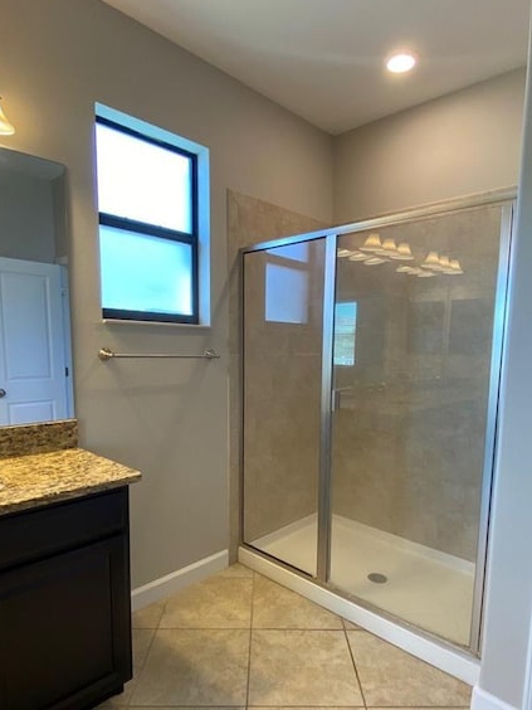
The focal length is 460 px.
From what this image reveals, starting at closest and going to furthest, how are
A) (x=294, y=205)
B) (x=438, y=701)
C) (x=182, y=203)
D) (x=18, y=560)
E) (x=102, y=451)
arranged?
(x=18, y=560)
(x=438, y=701)
(x=102, y=451)
(x=182, y=203)
(x=294, y=205)

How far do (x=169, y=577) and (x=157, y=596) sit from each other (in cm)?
11

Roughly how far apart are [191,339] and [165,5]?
4.75 ft

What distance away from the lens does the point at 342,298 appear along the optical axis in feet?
8.84

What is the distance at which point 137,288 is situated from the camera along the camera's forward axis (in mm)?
2388

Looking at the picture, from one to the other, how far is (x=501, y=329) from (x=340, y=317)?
0.99 metres

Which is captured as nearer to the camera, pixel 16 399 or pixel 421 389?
pixel 16 399

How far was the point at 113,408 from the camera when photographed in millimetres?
2163

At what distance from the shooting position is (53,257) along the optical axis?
199 cm

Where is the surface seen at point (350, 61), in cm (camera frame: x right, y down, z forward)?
(43, -148, 249)

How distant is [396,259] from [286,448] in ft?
4.44

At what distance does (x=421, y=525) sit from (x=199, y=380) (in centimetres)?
169

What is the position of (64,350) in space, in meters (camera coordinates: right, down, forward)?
(-0.87, -0.01, 1.99)

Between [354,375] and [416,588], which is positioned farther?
[354,375]

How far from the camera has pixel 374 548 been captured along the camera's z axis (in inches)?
112

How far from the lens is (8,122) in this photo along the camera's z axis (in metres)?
1.84

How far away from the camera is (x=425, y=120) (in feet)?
9.45

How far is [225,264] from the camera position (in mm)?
2645

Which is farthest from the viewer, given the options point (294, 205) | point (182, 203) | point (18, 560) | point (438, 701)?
point (294, 205)

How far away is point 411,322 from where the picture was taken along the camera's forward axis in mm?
2801

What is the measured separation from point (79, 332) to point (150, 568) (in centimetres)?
127

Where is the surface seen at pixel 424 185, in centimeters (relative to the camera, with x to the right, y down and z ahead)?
(97, -102, 291)
